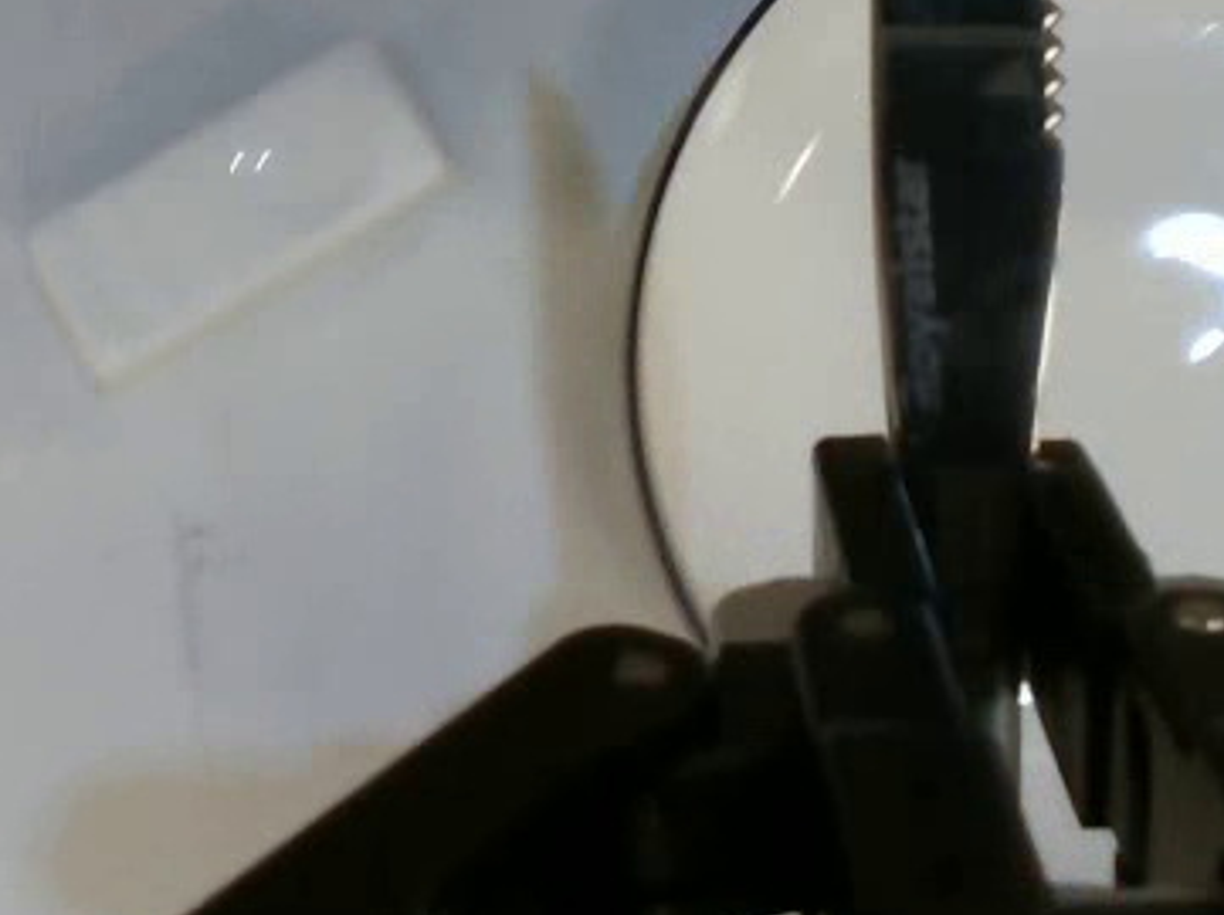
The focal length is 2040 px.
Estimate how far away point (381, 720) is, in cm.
36.5
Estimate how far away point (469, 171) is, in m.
0.38
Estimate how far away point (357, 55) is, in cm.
37.0
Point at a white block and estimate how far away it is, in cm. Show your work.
Position in the image: (317, 160)
Opposite edges: (58, 316), (411, 102)
Span in the image = sqrt((411 - 58)**2 + (316 - 102)**2) = 413 px
Real span ~ 7.5 cm
Depth = focal length * real span / span in the image = 2040 * 7.5 / 413 = 37.0 cm
